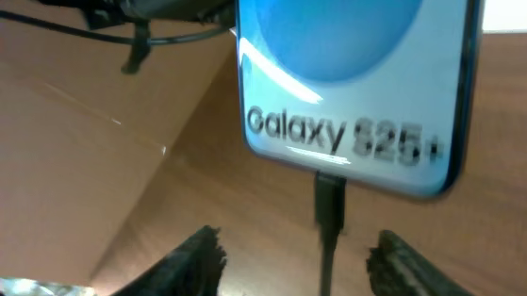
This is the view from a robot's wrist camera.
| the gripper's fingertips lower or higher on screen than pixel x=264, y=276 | higher |
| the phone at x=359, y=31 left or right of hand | right |
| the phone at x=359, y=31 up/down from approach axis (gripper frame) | 2.4 inches up |
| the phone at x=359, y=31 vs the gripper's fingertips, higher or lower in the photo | higher |
